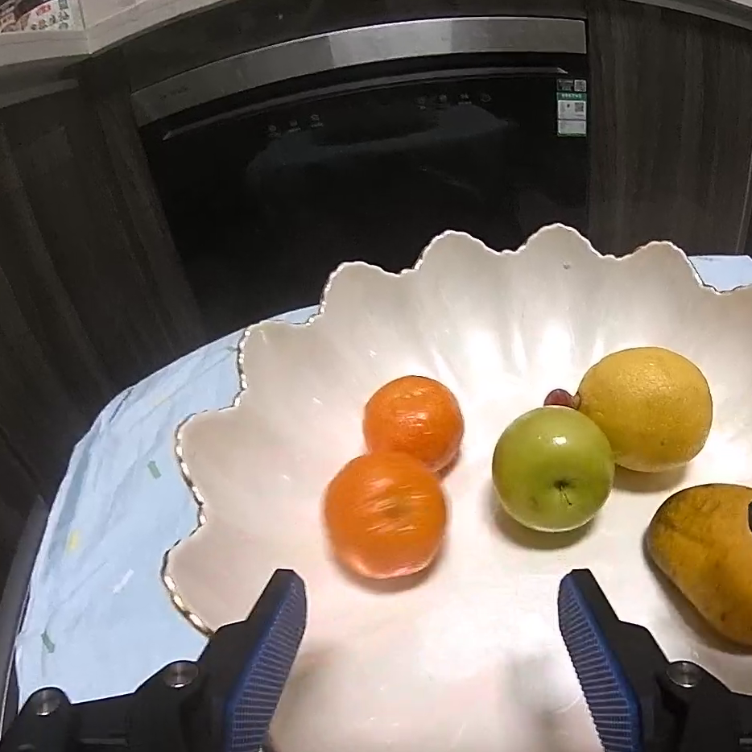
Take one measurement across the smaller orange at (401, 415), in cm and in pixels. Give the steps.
Real size ≈ 4.3 cm
Opposite edges: (366, 405), (462, 432)
Size in the image = sqrt((462 - 366)^2 + (432 - 405)^2) = 100 px
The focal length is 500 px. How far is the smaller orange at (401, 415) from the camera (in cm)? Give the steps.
Depth = focal length * real size / size in the image = 500 * 4.3 / 100 = 21.5 cm
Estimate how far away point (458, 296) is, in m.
0.26
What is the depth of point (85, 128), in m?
0.39
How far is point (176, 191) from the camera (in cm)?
52.2
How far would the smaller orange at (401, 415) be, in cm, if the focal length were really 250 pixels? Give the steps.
Depth = focal length * real size / size in the image = 250 * 4.3 / 100 = 10.8 cm
